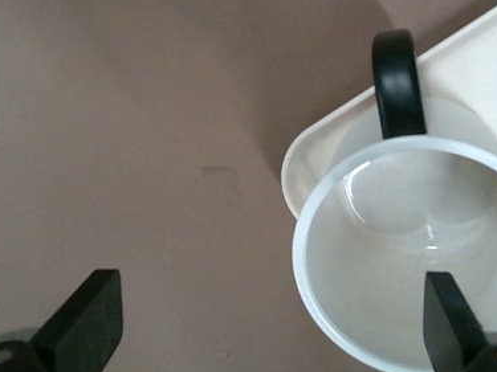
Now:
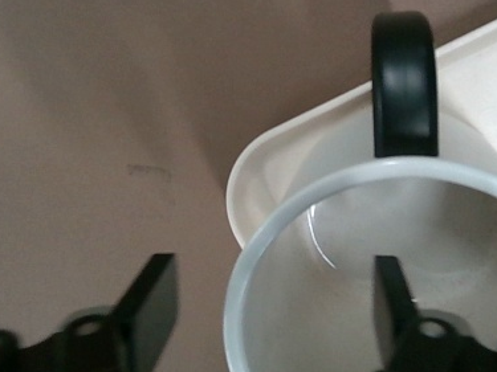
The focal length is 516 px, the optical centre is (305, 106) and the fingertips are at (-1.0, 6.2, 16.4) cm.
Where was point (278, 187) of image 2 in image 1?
[320, 169]
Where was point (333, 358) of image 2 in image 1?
[376, 292]
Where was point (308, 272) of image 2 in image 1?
[351, 233]
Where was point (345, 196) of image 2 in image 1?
[370, 170]
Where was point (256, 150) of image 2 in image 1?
[300, 143]
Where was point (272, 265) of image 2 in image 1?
[322, 229]
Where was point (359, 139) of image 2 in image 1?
[376, 127]
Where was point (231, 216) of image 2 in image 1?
[286, 197]
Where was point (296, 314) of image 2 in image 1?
[345, 263]
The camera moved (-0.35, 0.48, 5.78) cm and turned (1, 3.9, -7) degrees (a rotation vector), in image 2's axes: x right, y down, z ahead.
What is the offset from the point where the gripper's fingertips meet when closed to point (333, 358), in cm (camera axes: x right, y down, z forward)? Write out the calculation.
Match in image 1: (376, 292)
Lens distortion: small
With the camera's turn undone = (376, 292) rotated by (-1, -3.9, 7) degrees = (317, 306)
Disparity in y = 306 − 358 = -52 px
Pixels from centre = 306 − 106 = 200 px
Depth = (focal length × move down − pixels from centre × move ahead) / disparity = (516 × 0.48 − 200 × 5.78) / (-52) = (247.68 − 1156) / (-52) = -908.32 / (-52) = 17.5 cm
Right of the camera = (x − centre x) × depth / focal length = (333 − 305) × 17.5 / 516 = 0.9 cm
Down from the camera = (y − centre y) × depth / focal length = (358 − 106) × 17.5 / 516 = 8.5 cm
From the fingertips = (right, down, depth) − fingertips = (0.9, 8.5, 17.5) − (-1.0, 6.2, 16.4) = (1.9, 2.3, 1.1) cm
Between the fingers? no
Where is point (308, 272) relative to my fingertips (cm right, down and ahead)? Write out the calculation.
Match in image 1: (351, 233)
Lens distortion: small
With the camera's turn undone = (351, 233) rotated by (-1, -3.9, 7) degrees = (300, 245)
Disparity in y = 245 − 272 = -27 px
Pixels from centre = 245 − 106 = 139 px
Depth = (focal length × move down − pixels from centre × move ahead) / disparity = (516 × 0.48 − 139 × 5.78) / (-27) = (247.68 − 803.42) / (-27) = -555.74 / (-27) = 20.6 cm
Right of the camera = (x − centre x) × depth / focal length = (308 − 305) × 20.6 / 516 = 0.1 cm
Down from the camera = (y − centre y) × depth / focal length = (272 − 106) × 20.6 / 516 = 6.6 cm
From the fingertips = (right, down, depth) − fingertips = (0.1, 6.6, 20.6) − (-1.0, 6.2, 16.4) = (1.1, 0.4, 4.2) cm
Between the fingers? no
